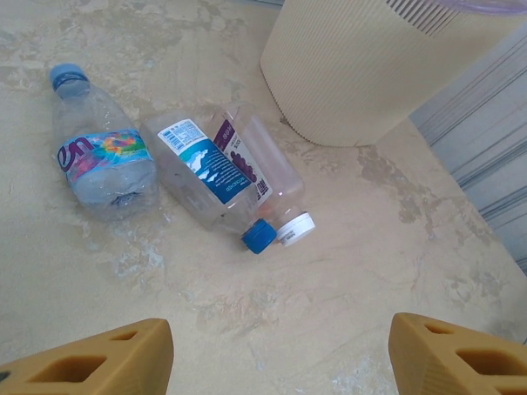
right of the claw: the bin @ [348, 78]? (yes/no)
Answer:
Yes
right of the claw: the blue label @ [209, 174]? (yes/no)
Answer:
No
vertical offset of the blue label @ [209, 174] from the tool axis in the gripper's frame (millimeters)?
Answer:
Move the gripper 37 mm down.
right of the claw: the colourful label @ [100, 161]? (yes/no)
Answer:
No
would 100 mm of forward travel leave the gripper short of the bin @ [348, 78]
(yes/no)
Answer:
Yes
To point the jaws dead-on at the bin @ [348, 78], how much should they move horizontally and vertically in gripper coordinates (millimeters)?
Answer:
Go 83 mm right and 32 mm up.
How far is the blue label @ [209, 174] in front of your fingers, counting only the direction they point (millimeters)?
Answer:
Looks like 220 mm.
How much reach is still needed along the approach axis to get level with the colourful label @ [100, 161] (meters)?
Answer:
Approx. 0.188 m.
